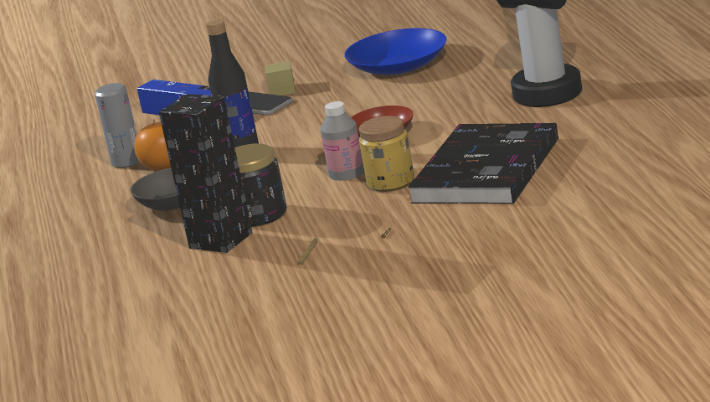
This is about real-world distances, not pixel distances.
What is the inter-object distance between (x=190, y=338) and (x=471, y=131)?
26.19 inches

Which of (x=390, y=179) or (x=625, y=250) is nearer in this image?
(x=625, y=250)

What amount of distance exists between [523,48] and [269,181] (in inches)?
20.87

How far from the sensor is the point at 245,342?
2.63 m

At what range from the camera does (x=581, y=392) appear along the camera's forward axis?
236.0 cm

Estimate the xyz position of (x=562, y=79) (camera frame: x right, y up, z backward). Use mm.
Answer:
(337, 197, -3220)

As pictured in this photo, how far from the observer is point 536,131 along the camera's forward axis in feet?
10.04

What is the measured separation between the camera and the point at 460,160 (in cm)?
300.5

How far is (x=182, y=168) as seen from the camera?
287.8 centimetres

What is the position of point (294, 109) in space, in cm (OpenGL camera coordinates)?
(-10.4, 15.8, -340.8)

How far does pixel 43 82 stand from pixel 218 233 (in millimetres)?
1000

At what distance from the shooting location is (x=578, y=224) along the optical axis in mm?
2789

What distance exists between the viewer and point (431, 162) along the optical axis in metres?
3.02

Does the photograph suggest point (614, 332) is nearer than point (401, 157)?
Yes

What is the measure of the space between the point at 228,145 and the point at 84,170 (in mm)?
503

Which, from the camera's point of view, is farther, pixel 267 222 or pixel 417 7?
pixel 417 7

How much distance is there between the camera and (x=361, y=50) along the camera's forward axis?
11.669 ft
